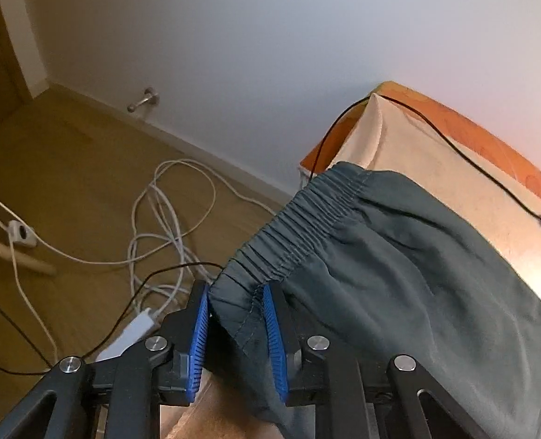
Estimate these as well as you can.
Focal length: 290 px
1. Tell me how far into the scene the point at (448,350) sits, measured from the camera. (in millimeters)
116 millimeters
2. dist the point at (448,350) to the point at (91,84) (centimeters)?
98.2 centimeters
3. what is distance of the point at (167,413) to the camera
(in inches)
3.9 inches
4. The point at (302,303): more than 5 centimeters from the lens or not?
Yes
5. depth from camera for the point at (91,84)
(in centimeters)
68.8 centimeters
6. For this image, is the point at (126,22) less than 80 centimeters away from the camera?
Yes
